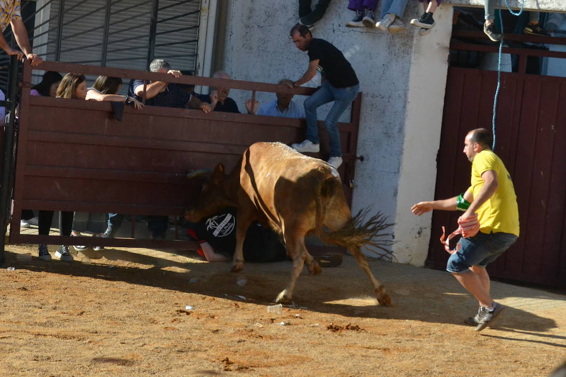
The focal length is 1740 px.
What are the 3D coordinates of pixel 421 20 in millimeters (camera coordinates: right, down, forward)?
(1504, -1825, 18841)

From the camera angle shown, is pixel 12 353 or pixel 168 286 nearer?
pixel 12 353

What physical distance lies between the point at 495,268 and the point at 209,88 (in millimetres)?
5085

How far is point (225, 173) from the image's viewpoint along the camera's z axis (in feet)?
58.9

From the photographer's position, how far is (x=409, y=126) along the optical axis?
1968cm

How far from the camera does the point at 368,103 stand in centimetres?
2020

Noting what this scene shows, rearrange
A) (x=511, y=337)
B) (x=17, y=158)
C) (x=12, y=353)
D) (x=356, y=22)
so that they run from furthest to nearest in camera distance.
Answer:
(x=356, y=22) > (x=17, y=158) > (x=511, y=337) > (x=12, y=353)

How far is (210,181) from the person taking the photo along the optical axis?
1760cm

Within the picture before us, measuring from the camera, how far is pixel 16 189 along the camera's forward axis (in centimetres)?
1663

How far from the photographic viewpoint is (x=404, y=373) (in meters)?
11.2

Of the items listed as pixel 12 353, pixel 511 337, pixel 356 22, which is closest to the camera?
pixel 12 353

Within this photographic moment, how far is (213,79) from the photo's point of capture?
17588 mm

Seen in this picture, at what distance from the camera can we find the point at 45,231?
17.5 meters

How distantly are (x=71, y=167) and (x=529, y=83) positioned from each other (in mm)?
5573

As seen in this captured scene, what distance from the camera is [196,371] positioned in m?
10.7

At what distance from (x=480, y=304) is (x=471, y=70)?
20.5 feet

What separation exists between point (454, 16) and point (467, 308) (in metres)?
5.11

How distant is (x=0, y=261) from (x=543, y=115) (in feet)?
21.2

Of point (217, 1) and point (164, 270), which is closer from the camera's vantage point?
point (164, 270)

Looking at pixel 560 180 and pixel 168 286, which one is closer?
pixel 168 286

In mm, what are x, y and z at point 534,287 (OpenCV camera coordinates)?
(2906, 1141, 20007)

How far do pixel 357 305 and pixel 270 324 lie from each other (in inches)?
88.7

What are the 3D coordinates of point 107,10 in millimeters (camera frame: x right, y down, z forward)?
(-2370, -2404, 23433)
